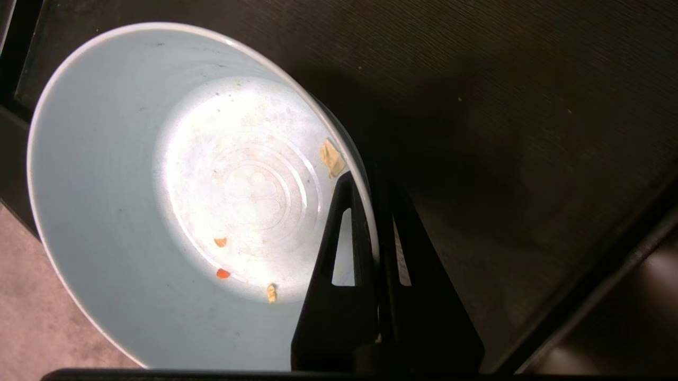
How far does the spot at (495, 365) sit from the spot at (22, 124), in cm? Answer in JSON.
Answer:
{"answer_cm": 34.2}
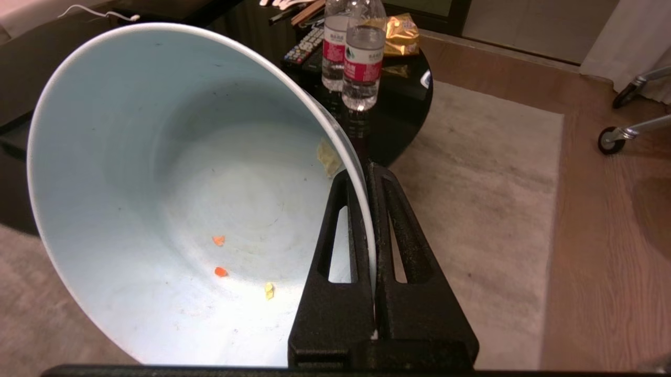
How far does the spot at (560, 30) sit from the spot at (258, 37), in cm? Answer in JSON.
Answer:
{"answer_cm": 189.7}
